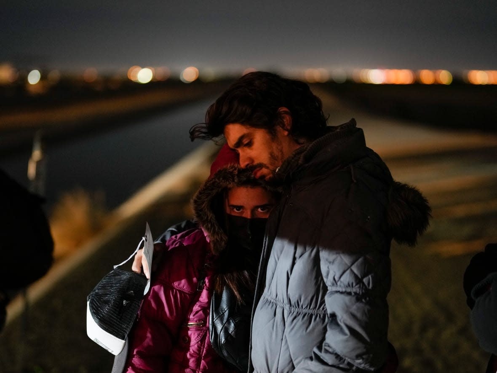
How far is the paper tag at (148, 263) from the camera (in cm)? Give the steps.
Edges: (150, 229), (144, 295)
True size ≈ 24.9 cm
Size in pixels = √((150 − 144)² + (295 − 229)²) = 66 px
Focal length ≈ 620 px
Depth = focal length × true size ÷ size in pixels = 620 × 24.9 ÷ 66 = 233.9 cm
